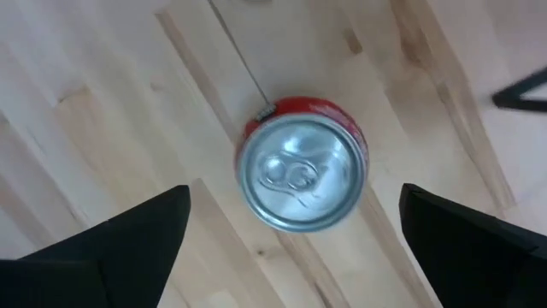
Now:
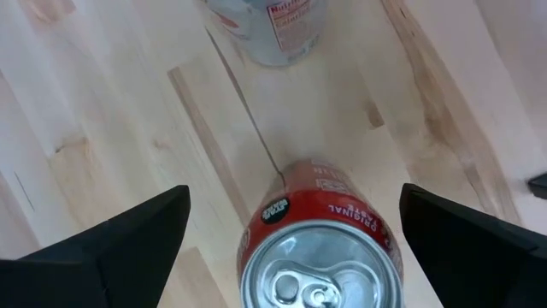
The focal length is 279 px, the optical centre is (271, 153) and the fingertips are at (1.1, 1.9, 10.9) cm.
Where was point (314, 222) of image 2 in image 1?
[298, 117]
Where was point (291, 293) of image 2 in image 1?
[278, 174]
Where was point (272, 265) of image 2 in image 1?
[263, 154]
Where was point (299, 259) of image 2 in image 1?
[285, 148]
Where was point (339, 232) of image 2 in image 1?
[317, 126]
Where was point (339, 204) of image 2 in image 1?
[318, 105]
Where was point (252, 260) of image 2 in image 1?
[247, 151]
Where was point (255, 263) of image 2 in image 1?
[250, 152]
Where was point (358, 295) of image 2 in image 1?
[332, 174]
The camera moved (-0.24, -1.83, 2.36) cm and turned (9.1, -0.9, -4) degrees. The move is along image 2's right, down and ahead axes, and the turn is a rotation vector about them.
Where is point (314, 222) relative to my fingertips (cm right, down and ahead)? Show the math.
In image 1: (298, 117)
Lens distortion: small
With the camera's turn undone = (298, 117) rotated by (-9.1, 0.9, 4) degrees = (303, 164)
Shift in y = 164 − 222 = -58 px
Pixels from centre = 164 − 153 = 11 px
Depth = (focal length × move down − pixels from centre × move ahead) ÷ shift = (279 × (-1.83) − 11 × 2.36) ÷ (-58) = (-510.57 − 25.96) ÷ (-58) = -536.53 ÷ (-58) = 9.3 cm
Right of the camera = (x − centre x) × depth ÷ focal length = (314 − 271) × 9.3 ÷ 279 = 1.4 cm
Down from the camera = (y − centre y) × depth ÷ focal length = (222 − 153) × 9.3 ÷ 279 = 2.3 cm
Offset = (right, down, depth) − fingertips = (1.4, 2.3, 9.3) − (1.1, 1.9, 10.9) = (0.3, 0.4, -1.6) cm
Between the fingers? yes
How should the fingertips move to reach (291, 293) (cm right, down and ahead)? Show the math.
In image 1: (278, 174)
Lens distortion: small
With the camera's turn undone = (278, 174) rotated by (-9.1, 0.9, 4) degrees = (280, 220)
Shift in y = 220 − 293 = -73 px
Pixels from centre = 220 − 153 = 67 px
Depth = (focal length × move down − pixels from centre × move ahead) ÷ shift = (279 × (-1.83) − 67 × 2.36) ÷ (-73) = (-510.57 − 158.12) ÷ (-73) = -668.69 ÷ (-73) = 9.2 cm
Right of the camera = (x − centre x) × depth ÷ focal length = (291 − 271) × 9.2 ÷ 279 = 0.7 cm
Down from the camera = (y − centre y) × depth ÷ focal length = (293 − 153) × 9.2 ÷ 279 = 4.6 cm
Offset = (right, down, depth) − fingertips = (0.7, 4.6, 9.2) − (1.1, 1.9, 10.9) = (-0.4, 2.7, -1.7) cm
Between the fingers? no
